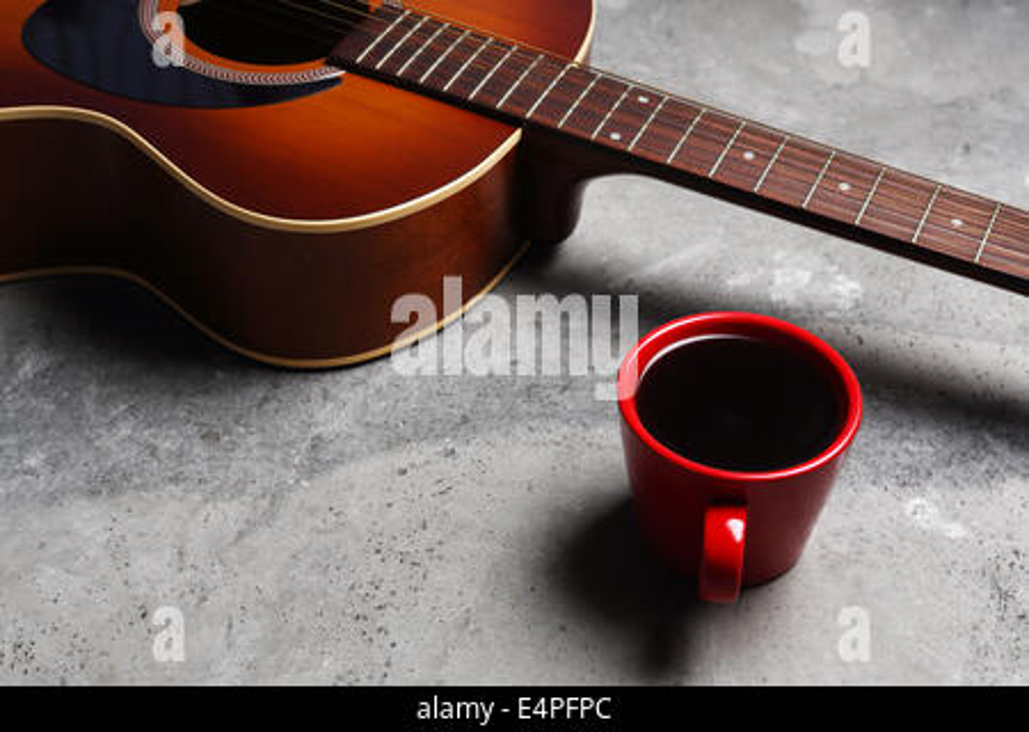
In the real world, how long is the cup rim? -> 8.1 cm
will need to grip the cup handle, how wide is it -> 1.1 cm
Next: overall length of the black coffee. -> 6.7 cm
